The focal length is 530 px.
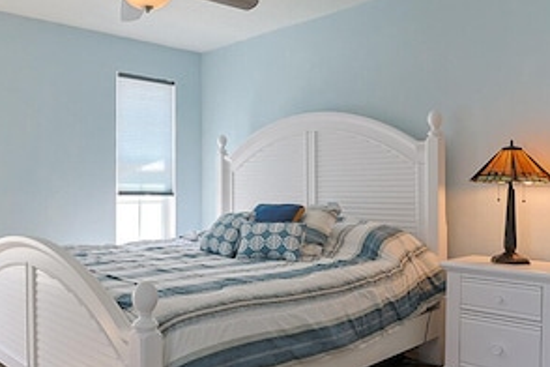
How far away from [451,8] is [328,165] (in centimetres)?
131

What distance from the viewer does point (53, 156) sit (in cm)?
411

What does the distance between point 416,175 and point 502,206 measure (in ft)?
1.77

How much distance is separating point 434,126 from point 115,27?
2.66 meters

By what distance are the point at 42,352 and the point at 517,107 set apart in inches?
116

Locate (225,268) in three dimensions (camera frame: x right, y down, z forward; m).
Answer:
(-0.28, 0.46, 2.80)

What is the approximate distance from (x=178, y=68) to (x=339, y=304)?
328cm

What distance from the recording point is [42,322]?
2.40m

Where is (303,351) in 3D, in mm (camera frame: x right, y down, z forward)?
(117, 734, 2297)

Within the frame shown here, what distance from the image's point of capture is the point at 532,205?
3229 millimetres

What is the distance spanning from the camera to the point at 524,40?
3.26 metres

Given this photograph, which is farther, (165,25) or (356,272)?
(165,25)

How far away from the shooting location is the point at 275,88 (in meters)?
4.59

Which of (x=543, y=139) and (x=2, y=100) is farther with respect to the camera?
(x=2, y=100)

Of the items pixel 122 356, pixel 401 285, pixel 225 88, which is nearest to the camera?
pixel 122 356

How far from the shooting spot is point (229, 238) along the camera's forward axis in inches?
132

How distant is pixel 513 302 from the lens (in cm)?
281

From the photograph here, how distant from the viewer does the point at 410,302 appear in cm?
308

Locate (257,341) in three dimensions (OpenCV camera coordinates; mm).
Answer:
(-80, 641, 2105)

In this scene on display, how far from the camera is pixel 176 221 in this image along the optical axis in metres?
5.08

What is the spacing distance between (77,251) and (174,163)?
2.13 metres

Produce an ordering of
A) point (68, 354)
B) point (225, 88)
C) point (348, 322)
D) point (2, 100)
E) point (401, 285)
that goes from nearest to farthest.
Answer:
point (68, 354)
point (348, 322)
point (401, 285)
point (2, 100)
point (225, 88)

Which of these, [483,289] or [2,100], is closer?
[483,289]
